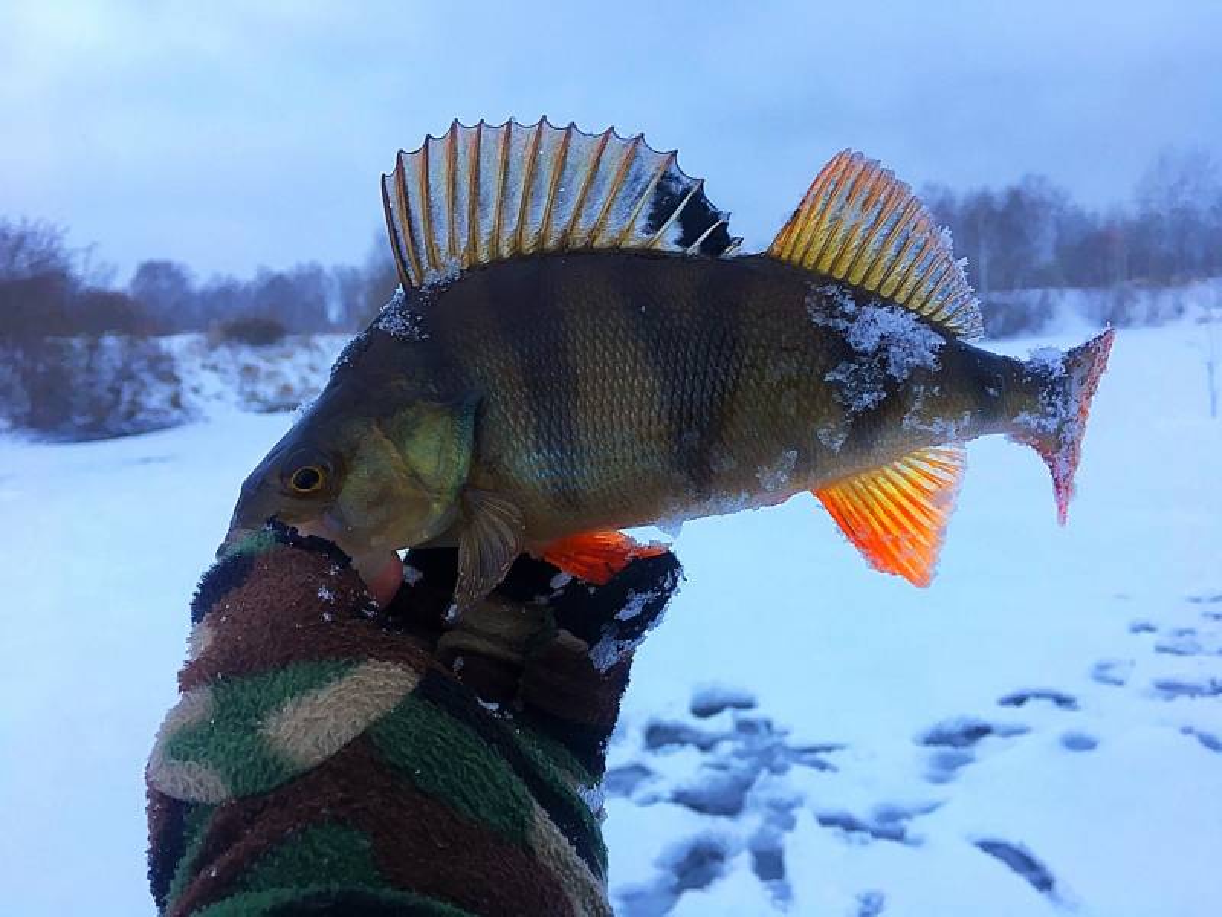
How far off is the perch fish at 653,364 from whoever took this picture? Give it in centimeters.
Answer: 32.8 cm
